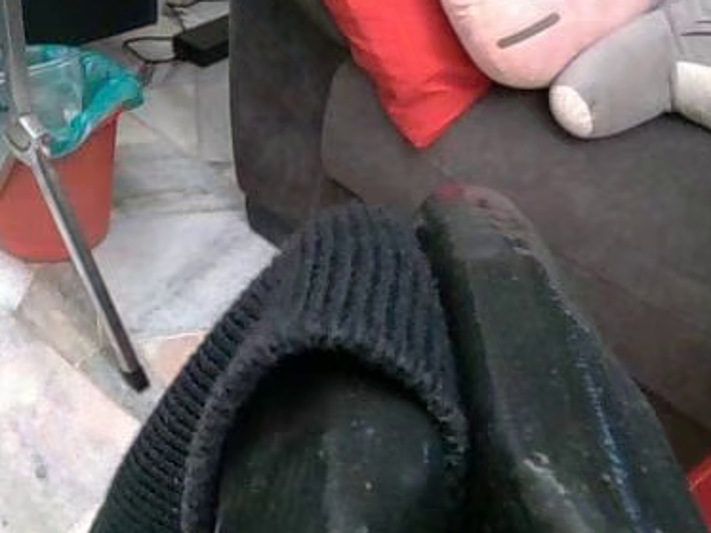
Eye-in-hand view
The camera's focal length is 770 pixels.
Taking depth into account, the spot at pixel [40, 297] and the spot at pixel [576, 31] are 31.4 in apart.
Ranking the spot at pixel [345, 56] and the spot at pixel [203, 259] by depth, the farther comes out as the spot at pixel [203, 259].
From the lens, the spot at pixel [243, 183] is about 48.1 in away.
From the look of it, the spot at pixel [39, 86] is 39.6 in from the camera.
The distance from the camera to the spot at pixel [40, 297] comes out to 43.5 in.
The distance from the camera to the spot at pixel [576, 31] is 31.9 in.
The range from the camera to the spot at pixel [650, 200] is 31.9 in.
